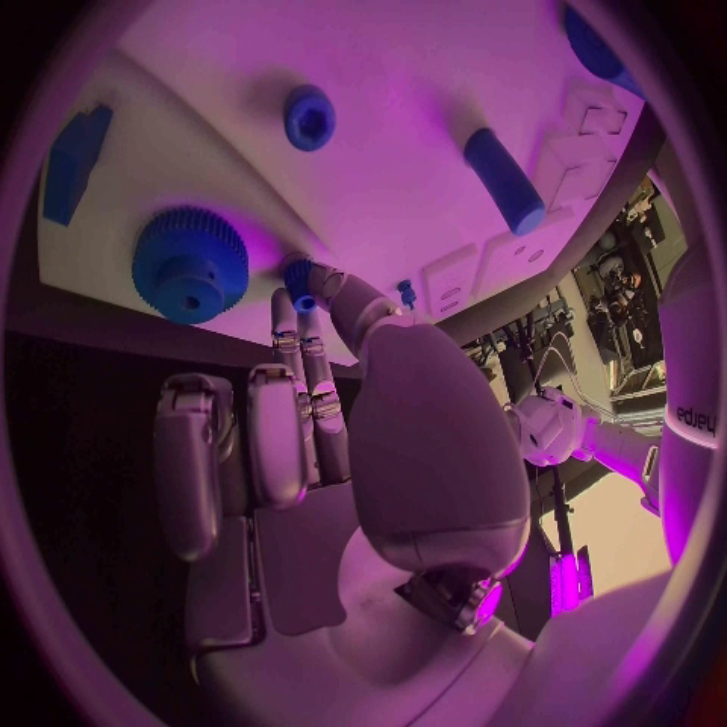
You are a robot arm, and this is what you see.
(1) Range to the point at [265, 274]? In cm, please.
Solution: About 11.2 centimeters
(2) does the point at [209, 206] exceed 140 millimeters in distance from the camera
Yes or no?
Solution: No
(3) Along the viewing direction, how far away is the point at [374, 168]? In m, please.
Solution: About 0.069 meters
